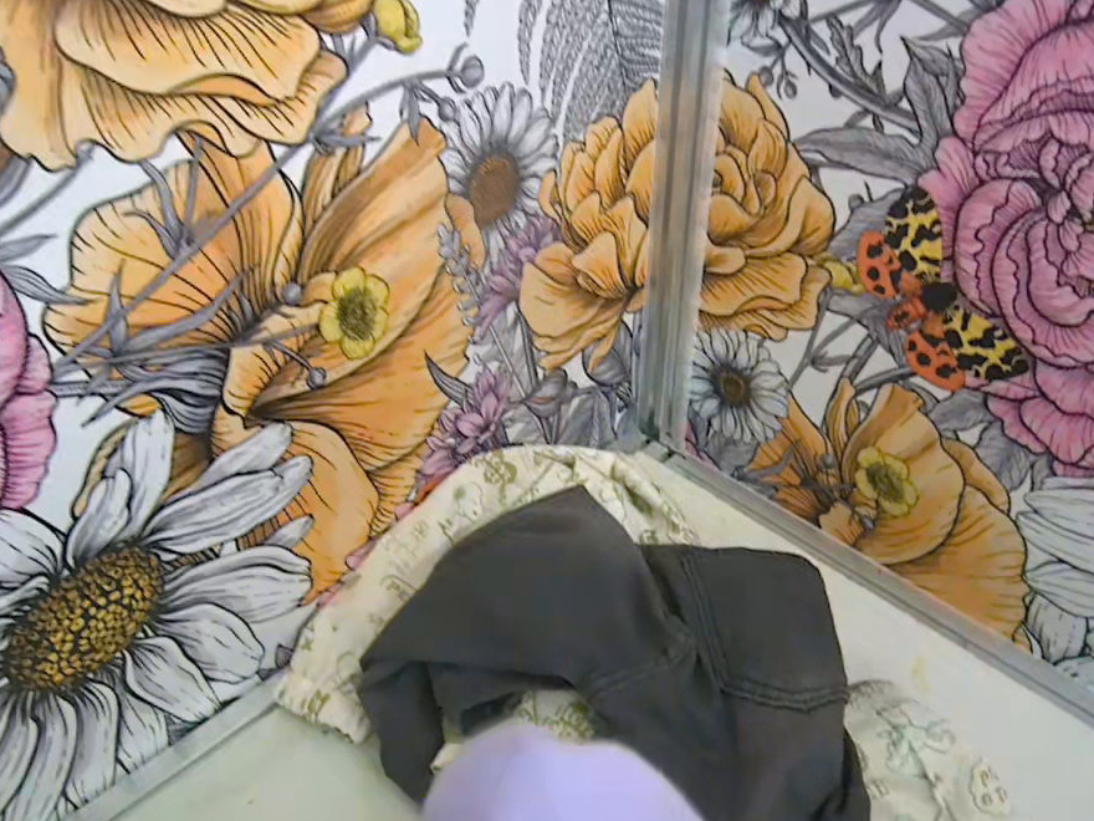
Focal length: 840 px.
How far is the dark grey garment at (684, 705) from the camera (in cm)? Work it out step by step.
Real size ≈ 30.3 cm
Edge pixels: (405, 605), (858, 768)
Apparent size = sqrt((858 - 405)^2 + (768 - 605)^2) = 481 px
Distance = focal length * real size / apparent size = 840 * 30.3 / 481 = 52.9 cm
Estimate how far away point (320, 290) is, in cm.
57.1
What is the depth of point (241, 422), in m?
0.57
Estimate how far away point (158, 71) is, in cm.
44.9
